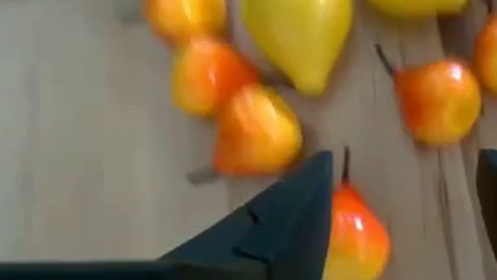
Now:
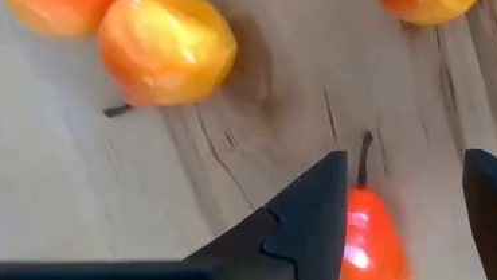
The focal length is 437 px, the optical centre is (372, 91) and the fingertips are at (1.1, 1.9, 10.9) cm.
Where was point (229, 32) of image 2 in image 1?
[299, 131]
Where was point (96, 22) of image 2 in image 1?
[220, 109]
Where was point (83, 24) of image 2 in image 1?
[212, 110]
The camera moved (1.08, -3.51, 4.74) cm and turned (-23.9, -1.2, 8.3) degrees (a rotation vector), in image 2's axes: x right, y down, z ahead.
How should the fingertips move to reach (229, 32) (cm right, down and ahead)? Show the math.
In image 1: (299, 131)
Lens distortion: small
Corrected for the turn = (299, 131) rotated by (23.9, 1.2, -8.3) degrees = (298, -46)
Parallax in y = -46 - 32 = -78 px
Pixels from centre = -46 - 91 = -137 px
Depth = (focal length * move down - pixels from centre * move ahead) / parallax = (437 * (-3.51) - (-137) * 4.74) / (-78) = (-1533.87 - (-649.38)) / (-78) = -884.49 / (-78) = 11.3 cm
Right of the camera = (x - centre x) * depth / focal length = (229 - 372) * 11.3 / 437 = -3.7 cm
Down from the camera = (y - centre y) * depth / focal length = (32 - 91) * 11.3 / 437 = -1.5 cm
Offset = (right, down, depth) - fingertips = (-3.7, -1.5, 11.3) - (1.1, 1.9, 10.9) = (-4.8, -3.4, 0.4) cm
Between the fingers? no
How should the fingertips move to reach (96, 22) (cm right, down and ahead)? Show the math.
In image 1: (220, 109)
Lens distortion: small
Corrected for the turn = (220, 109) rotated by (23.9, 1.2, -8.3) degrees = (212, -57)
Parallax in x = 212 - 96 = 116 px
Pixels from centre = 212 - 372 = -160 px
Depth = (focal length * move right - pixels from centre * move ahead) / parallax = (437 * 1.08 - (-160) * 4.74) / 116 = (471.96 - (-758.4)) / 116 = 1230.36 / 116 = 10.6 cm
Right of the camera = (x - centre x) * depth / focal length = (96 - 372) * 10.6 / 437 = -6.7 cm
Down from the camera = (y - centre y) * depth / focal length = (22 - 91) * 10.6 / 437 = -1.7 cm
Offset = (right, down, depth) - fingertips = (-6.7, -1.7, 10.6) - (1.1, 1.9, 10.9) = (-7.8, -3.6, -0.3) cm
Between the fingers? no
